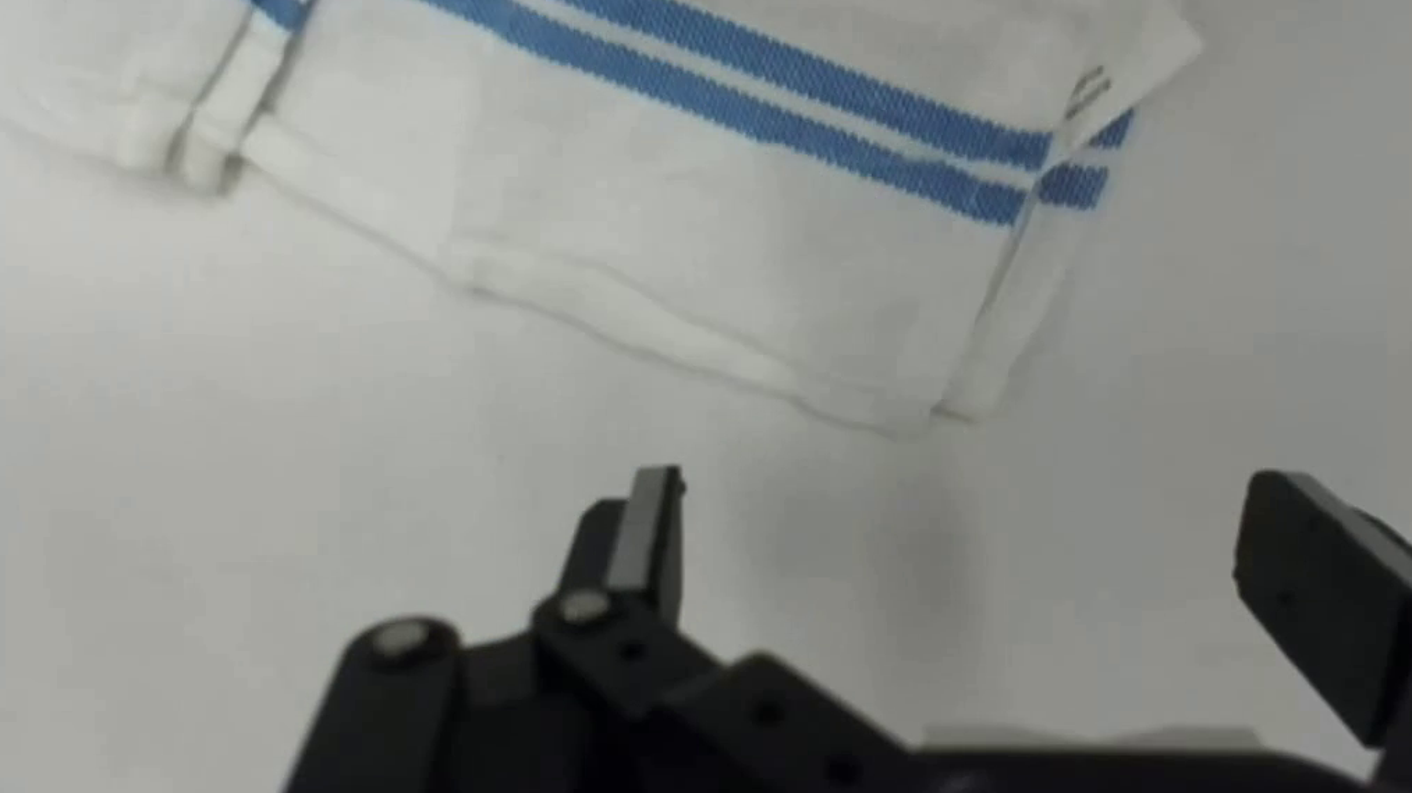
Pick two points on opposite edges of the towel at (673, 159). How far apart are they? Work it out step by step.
Actual size: about 26.6 cm
Opposite edges: (95, 159), (1111, 159)
Apparent size = 1111 - 95 = 1016 px
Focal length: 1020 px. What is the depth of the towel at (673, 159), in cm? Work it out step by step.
Distance = focal length * actual size / apparent size = 1020 * 26.6 / 1016 = 26.7 cm
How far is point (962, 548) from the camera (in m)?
0.270
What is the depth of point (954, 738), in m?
0.287
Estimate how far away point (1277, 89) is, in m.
0.220
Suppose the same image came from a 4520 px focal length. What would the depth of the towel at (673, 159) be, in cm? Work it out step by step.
Distance = focal length * actual size / apparent size = 4520 * 26.6 / 1016 = 118.3 cm
